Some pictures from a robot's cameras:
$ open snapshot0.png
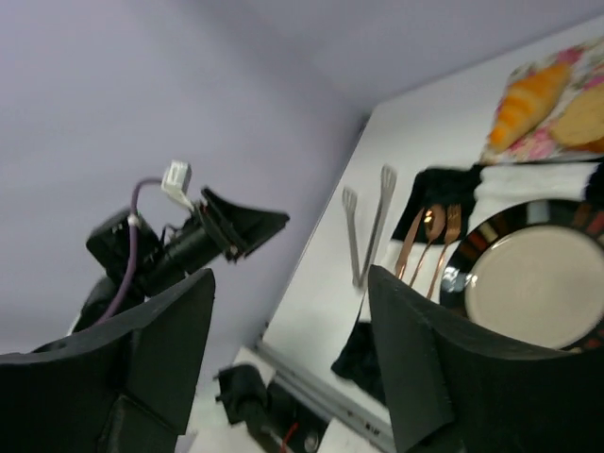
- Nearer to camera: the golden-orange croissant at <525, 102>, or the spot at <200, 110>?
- the golden-orange croissant at <525, 102>
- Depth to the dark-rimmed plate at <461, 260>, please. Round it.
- 51 cm
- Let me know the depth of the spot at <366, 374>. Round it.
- 55 cm
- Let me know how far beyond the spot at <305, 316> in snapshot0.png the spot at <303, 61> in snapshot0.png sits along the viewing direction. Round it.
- 22 cm
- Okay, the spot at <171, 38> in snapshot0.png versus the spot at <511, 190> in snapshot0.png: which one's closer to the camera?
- the spot at <511, 190> in snapshot0.png
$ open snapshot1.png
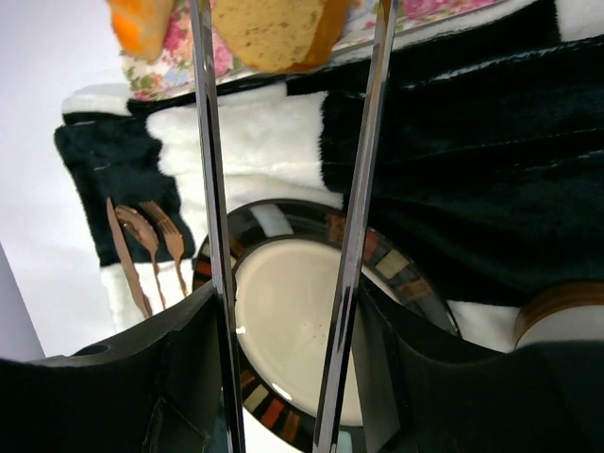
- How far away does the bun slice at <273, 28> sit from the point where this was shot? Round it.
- 20 cm
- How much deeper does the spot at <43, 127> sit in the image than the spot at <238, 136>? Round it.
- 16 cm
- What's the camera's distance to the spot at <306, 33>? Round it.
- 19 cm
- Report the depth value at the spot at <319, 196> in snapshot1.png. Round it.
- 23 cm
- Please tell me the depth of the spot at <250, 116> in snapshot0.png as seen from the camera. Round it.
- 92 cm
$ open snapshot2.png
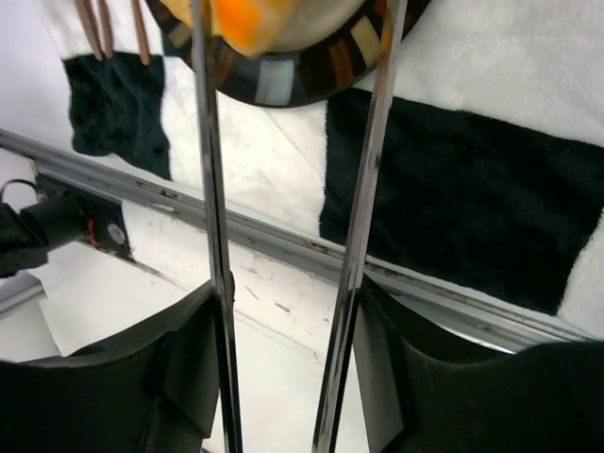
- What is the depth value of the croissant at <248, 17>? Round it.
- 18 cm
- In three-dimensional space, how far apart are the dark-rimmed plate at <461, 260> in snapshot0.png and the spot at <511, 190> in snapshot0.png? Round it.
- 12 cm
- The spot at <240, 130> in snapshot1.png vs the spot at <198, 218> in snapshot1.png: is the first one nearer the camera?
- yes
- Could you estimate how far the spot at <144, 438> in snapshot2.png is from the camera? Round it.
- 7 cm
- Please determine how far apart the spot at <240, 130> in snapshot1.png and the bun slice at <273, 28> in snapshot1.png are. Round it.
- 7 cm
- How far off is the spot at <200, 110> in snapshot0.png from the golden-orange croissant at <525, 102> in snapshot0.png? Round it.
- 65 cm
